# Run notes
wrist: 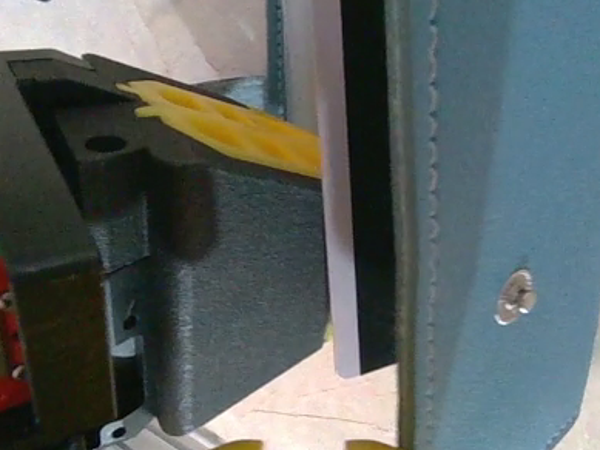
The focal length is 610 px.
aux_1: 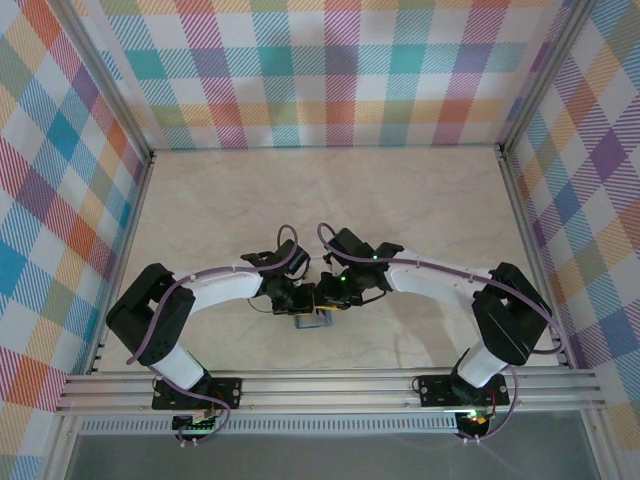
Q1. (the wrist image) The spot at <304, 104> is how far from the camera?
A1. 6.1 inches

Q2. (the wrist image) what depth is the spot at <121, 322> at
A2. 4.0 inches

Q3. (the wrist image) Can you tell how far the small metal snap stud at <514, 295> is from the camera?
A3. 3.8 inches

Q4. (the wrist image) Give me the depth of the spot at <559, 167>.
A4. 3.7 inches

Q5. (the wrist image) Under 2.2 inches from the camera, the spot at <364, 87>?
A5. No

